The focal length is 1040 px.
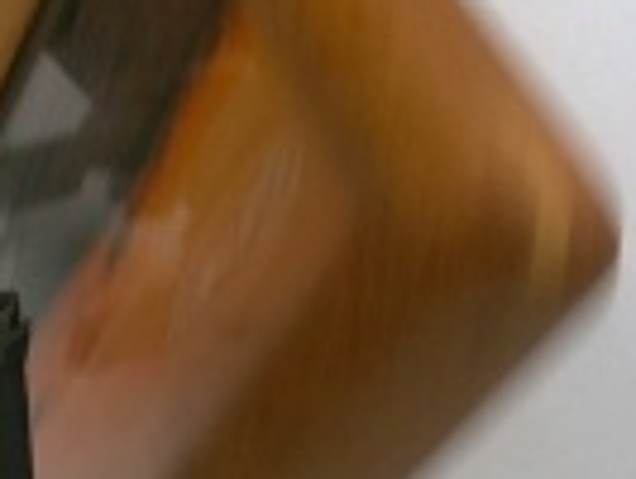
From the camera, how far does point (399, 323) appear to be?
0.095 metres

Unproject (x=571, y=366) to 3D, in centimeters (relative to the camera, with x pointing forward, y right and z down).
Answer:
(28.1, 6.8, 3.4)

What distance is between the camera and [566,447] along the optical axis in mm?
263

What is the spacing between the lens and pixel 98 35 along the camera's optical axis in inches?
6.80

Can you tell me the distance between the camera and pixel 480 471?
0.255 meters

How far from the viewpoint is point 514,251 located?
90 mm

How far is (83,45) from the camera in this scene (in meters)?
0.177

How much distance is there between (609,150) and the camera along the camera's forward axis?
347mm

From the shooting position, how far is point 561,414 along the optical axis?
10.61 inches

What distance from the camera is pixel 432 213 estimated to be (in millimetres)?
92
